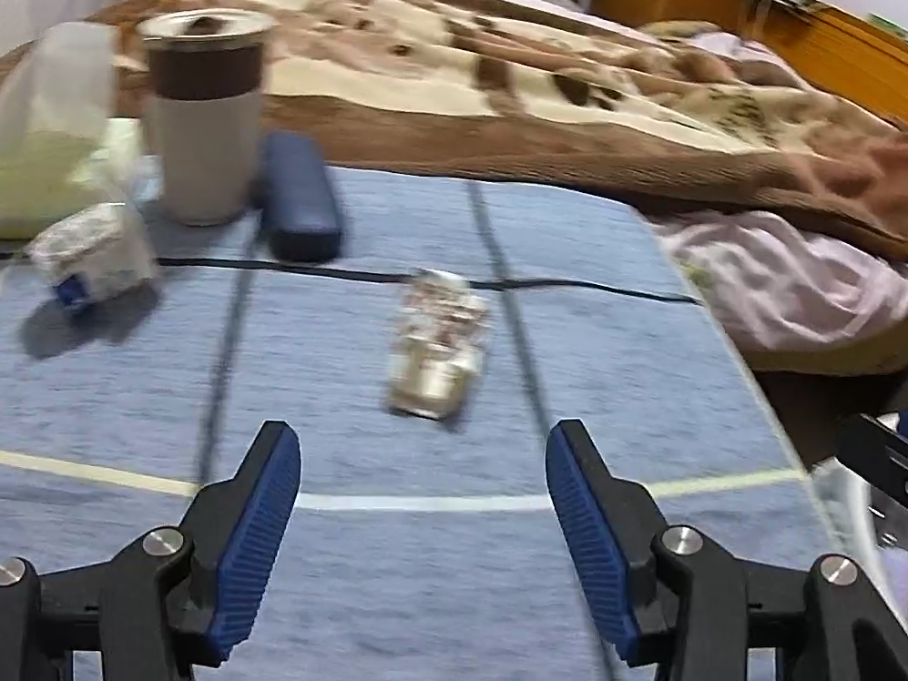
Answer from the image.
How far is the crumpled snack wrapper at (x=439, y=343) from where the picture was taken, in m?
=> 0.263 meters
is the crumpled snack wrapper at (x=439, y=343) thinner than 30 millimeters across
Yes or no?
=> No
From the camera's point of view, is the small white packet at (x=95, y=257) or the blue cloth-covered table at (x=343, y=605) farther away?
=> The small white packet
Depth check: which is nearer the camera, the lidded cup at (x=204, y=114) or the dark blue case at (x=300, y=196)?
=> The lidded cup
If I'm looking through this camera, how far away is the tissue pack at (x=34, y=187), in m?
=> 0.287 meters
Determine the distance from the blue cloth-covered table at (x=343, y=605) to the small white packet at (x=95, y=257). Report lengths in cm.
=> 20.5 centimeters
